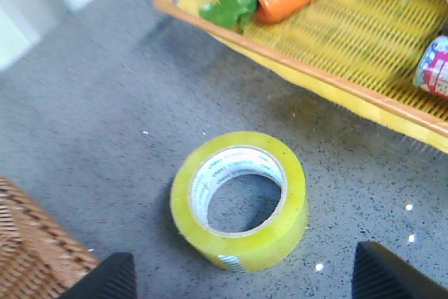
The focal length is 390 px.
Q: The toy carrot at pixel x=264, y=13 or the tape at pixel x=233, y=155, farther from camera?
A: the toy carrot
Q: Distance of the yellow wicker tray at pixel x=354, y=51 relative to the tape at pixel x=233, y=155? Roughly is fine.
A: 7 inches
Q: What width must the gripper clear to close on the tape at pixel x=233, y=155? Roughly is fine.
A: 4 inches
